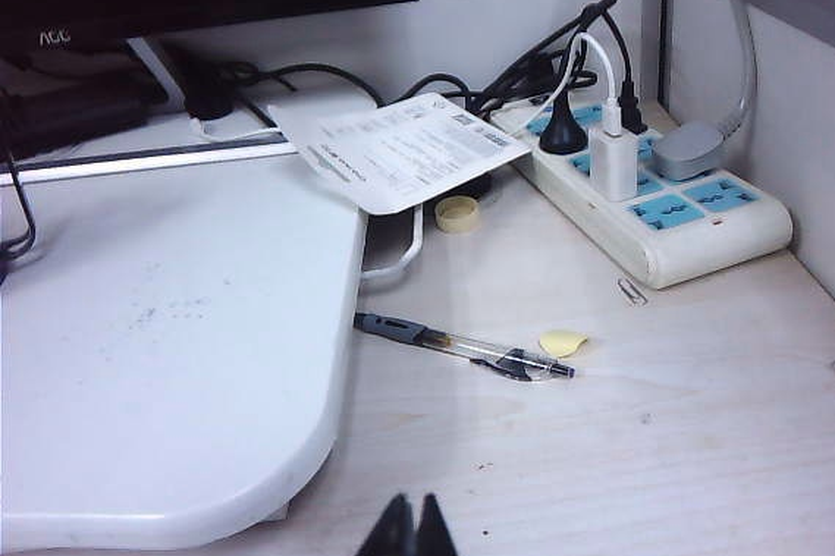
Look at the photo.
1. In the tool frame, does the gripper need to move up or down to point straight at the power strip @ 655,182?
Down
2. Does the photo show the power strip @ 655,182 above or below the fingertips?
Above
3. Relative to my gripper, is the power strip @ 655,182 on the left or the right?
Right
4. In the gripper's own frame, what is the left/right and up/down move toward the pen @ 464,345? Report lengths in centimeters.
Left: 0.3 cm / down: 15.4 cm
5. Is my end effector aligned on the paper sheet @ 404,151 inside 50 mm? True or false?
False
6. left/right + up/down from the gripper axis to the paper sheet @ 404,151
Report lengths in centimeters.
Left: 4.9 cm / down: 10.1 cm
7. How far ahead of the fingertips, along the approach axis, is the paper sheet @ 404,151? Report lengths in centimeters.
Roughly 35.9 cm
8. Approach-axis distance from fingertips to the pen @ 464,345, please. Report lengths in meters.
Roughly 0.220 m
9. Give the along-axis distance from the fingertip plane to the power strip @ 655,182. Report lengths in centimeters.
Roughly 32.8 cm
